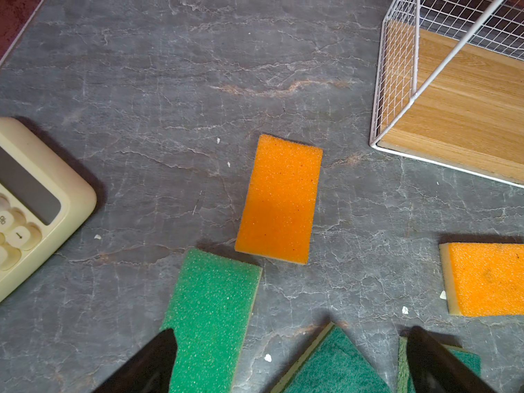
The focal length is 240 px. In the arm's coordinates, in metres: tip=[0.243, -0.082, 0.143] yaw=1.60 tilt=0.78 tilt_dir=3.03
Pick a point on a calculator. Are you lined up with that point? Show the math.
Calculator: at (14, 216)
Going straight down, the gripper lands at: (269, 309)
Offset right in the picture ≈ -0.213 m
Offset up in the picture ≈ 0.072 m
Picture right, in the arm's axes = (cos(yaw), sin(yaw)) = (cos(1.60), sin(1.60)) = (-0.029, 1.000)
Picture up, in the arm's axes = (-sin(yaw), cos(yaw)) = (-1.000, -0.029)
Move = offset right × picture right + offset up × picture up = -0.213 × (-0.029, 1.000) + 0.072 × (-1.000, -0.029) = (-0.066, -0.215) m
Goal = tip + move = (0.243, -0.082) + (-0.066, -0.215) = (0.177, -0.297) m
Length of the move = √((-0.066)² + (-0.215)²) = 0.225 m
Lined up (within 0.02 m)? 0.225 ≥ 0.02, so no
